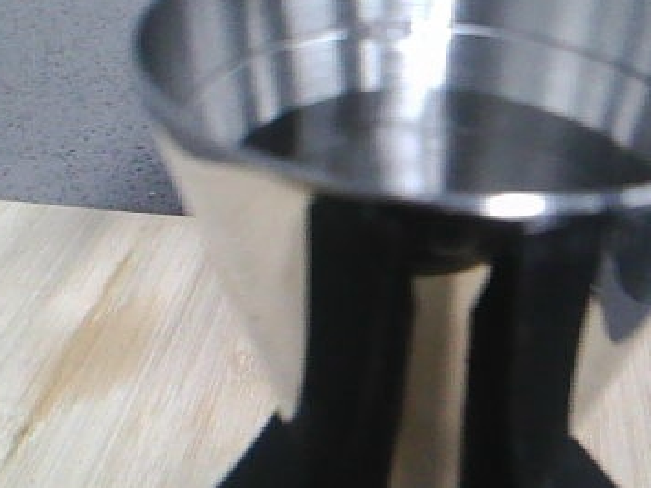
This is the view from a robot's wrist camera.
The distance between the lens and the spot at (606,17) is 9.2 centimeters.
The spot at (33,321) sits 27.8 centimeters from the camera.
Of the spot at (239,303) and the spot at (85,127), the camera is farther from the spot at (85,127).
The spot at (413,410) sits 6.3 centimeters from the camera.
